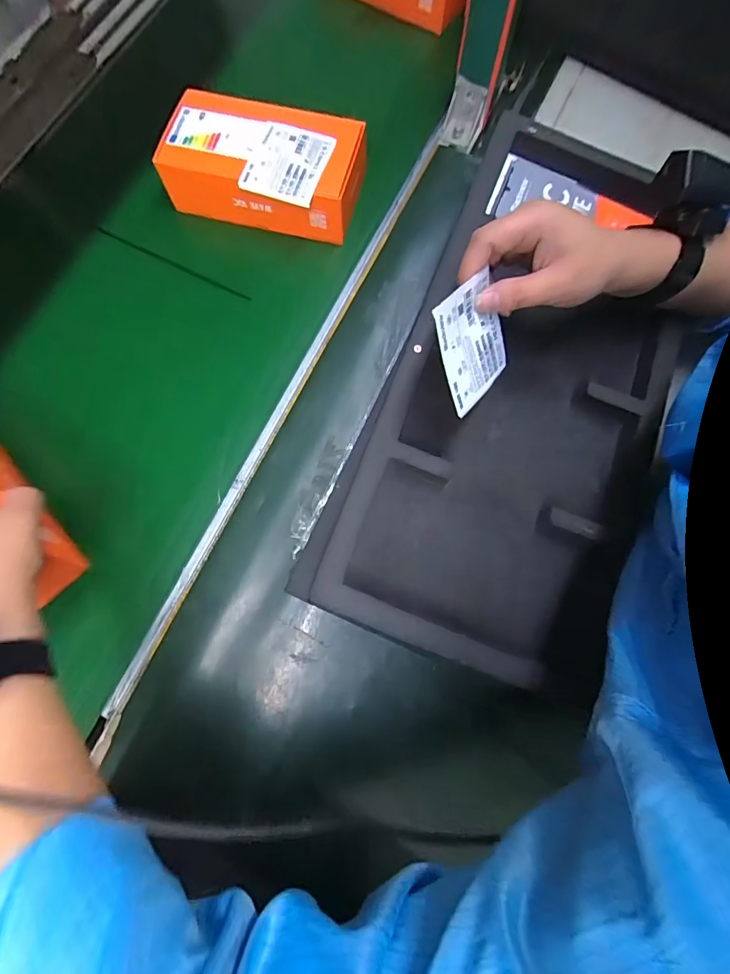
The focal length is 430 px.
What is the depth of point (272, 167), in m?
0.419
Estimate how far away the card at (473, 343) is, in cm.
30.9
